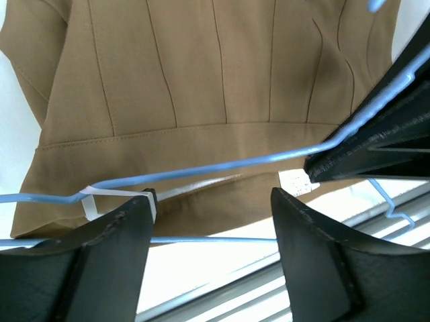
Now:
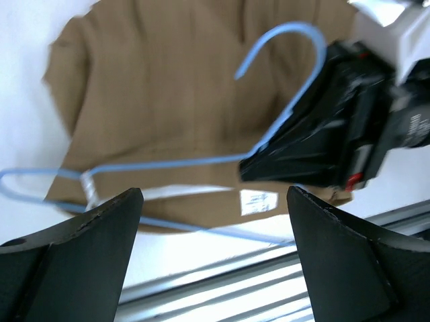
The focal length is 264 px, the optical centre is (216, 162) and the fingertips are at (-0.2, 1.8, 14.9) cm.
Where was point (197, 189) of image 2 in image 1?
[227, 177]
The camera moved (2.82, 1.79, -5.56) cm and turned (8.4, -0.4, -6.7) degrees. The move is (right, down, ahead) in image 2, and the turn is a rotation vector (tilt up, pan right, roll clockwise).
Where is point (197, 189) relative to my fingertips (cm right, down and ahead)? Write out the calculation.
In image 1: (227, 177)
Lens distortion: small
With the camera's turn undone = (227, 177) rotated by (-8.4, 0.4, 6.7) degrees = (225, 218)
Disparity in y = 218 − 189 = 29 px
Pixels from centre = 218 − 162 = 56 px
Depth = (focal length × move down − pixels from centre × move ahead) / disparity = (264 × 1.79 − 56 × (-5.56)) / 29 = (472.56 − (-311.36)) / 29 = 783.92 / 29 = 27.0 cm
Right of the camera = (x − centre x) × depth / focal length = (197 − 216) × 27.0 / 264 = -1.9 cm
Down from the camera = (y − centre y) × depth / focal length = (189 − 162) × 27.0 / 264 = 2.8 cm
Offset = (right, down, depth) − fingertips = (-1.9, 2.8, 27.0) − (-0.2, 1.8, 14.9) = (-1.7, 1.0, 12.1) cm
Between the fingers? no
